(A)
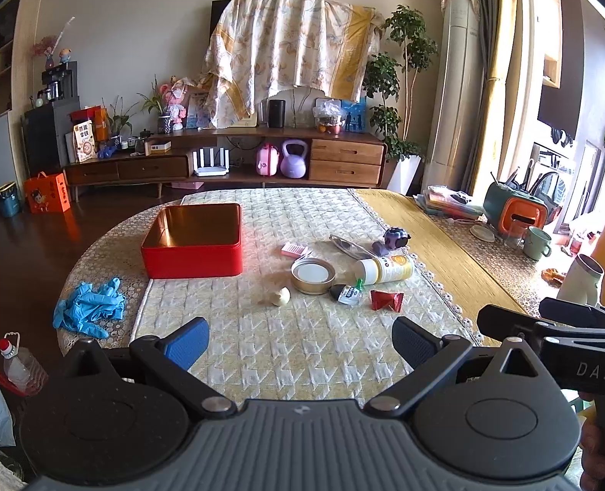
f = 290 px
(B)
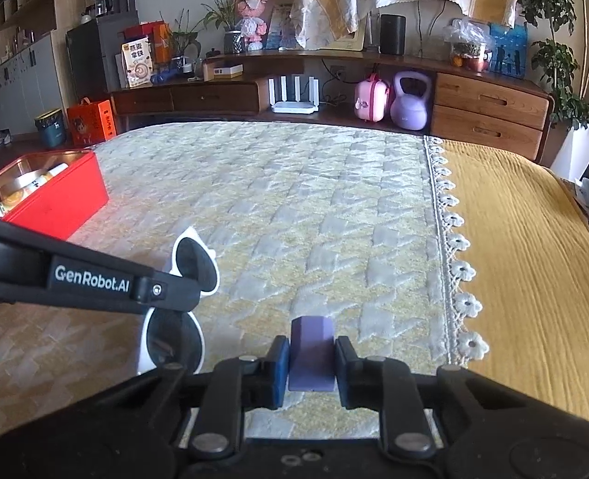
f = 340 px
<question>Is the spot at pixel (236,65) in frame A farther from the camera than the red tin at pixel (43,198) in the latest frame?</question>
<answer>yes</answer>
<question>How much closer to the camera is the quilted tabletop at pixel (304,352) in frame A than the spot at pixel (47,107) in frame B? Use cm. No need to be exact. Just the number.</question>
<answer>192</answer>
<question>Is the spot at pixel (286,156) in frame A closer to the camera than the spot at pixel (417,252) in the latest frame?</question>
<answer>no</answer>
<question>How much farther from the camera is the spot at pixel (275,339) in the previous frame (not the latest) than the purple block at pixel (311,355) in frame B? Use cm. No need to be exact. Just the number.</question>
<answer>25</answer>
